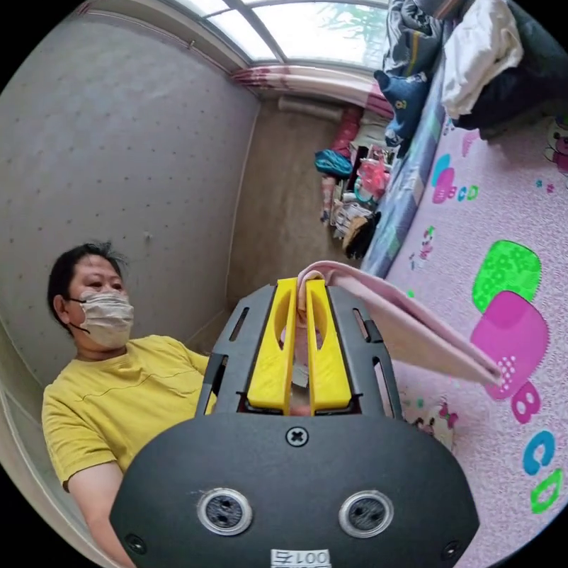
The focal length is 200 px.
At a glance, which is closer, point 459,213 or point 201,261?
point 459,213

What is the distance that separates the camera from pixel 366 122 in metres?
1.753

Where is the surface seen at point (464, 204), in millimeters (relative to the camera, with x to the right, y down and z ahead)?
(418, -186, 324)

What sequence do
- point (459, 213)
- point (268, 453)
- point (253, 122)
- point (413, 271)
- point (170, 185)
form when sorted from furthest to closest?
point (253, 122), point (170, 185), point (413, 271), point (459, 213), point (268, 453)

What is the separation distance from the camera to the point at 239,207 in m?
3.065

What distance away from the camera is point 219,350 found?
0.250ft

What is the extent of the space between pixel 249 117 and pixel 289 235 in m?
1.881

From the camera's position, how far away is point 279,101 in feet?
6.851

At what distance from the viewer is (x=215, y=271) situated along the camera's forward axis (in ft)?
10.549

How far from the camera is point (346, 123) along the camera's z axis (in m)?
1.939

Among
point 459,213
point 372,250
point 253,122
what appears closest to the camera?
point 459,213

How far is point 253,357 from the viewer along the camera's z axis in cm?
7.3

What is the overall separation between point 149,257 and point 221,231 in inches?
50.20

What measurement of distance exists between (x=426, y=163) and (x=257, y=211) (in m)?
2.685

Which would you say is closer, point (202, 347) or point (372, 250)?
point (372, 250)

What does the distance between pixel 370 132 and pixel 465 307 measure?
2.414m

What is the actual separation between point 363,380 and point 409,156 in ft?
3.597

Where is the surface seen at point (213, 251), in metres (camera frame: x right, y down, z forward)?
(-1.093, -0.503, 2.971)

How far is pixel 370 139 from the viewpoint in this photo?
69.62 inches

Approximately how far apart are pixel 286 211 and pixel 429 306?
2.681m

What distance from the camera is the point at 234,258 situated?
3.450 metres

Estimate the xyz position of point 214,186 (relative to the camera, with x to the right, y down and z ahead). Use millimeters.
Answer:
(-938, -1280, 2393)

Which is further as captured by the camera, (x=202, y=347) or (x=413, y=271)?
(x=202, y=347)
